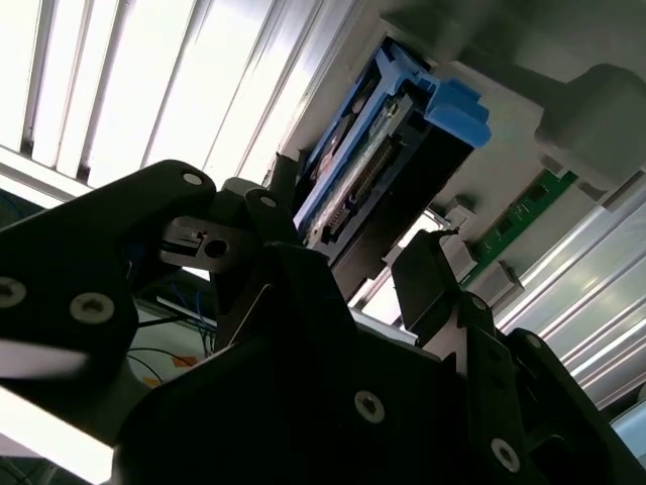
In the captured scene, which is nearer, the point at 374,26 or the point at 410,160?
the point at 410,160

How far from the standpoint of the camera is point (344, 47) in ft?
0.757

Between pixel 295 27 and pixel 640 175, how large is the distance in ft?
0.740

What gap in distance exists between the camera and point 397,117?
0.112 meters

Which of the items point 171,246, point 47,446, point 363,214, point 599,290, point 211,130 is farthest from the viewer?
point 599,290

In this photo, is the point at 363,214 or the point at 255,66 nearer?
the point at 363,214

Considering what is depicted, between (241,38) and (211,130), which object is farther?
(211,130)

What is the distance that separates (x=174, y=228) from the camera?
9.8 centimetres

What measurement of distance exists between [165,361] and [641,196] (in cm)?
144.4

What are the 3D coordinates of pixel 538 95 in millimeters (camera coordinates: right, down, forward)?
(73, -49, 133)

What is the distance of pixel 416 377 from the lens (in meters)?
0.084

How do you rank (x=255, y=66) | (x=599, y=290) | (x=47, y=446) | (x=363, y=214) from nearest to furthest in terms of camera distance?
(x=47, y=446)
(x=363, y=214)
(x=255, y=66)
(x=599, y=290)

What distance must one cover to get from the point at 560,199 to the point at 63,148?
13.70 inches

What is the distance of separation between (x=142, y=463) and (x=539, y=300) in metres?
0.347

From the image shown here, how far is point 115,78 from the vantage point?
25.0 cm

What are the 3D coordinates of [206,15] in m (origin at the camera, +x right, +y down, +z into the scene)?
(-0.067, -0.130, 0.229)

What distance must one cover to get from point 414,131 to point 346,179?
3.3 centimetres

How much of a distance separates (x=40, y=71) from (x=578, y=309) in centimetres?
43.6

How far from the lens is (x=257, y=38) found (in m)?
0.235

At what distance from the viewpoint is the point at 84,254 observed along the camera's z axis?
6.9 cm

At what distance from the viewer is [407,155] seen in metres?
0.112

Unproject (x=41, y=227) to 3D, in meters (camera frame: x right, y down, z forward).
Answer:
(-0.050, -0.002, 0.070)

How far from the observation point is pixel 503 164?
26.2cm
